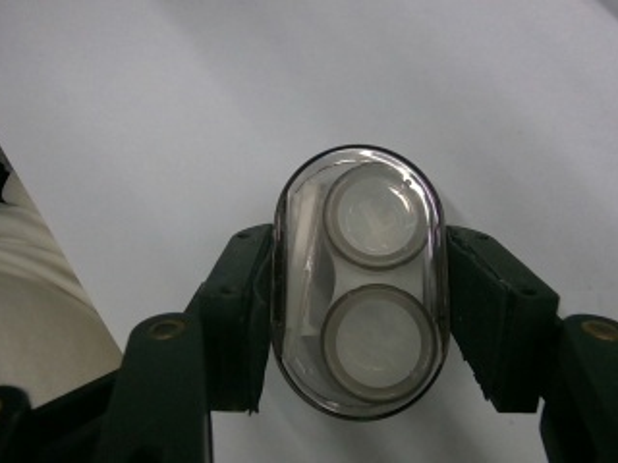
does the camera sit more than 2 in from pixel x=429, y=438 yes
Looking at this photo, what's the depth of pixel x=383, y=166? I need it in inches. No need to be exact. roughly 4 in
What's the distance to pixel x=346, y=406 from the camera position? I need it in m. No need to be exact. roughly 0.08 m
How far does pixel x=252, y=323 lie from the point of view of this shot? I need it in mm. roughly 72 mm
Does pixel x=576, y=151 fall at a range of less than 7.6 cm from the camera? no
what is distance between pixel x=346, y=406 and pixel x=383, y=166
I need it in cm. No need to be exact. roughly 5 cm
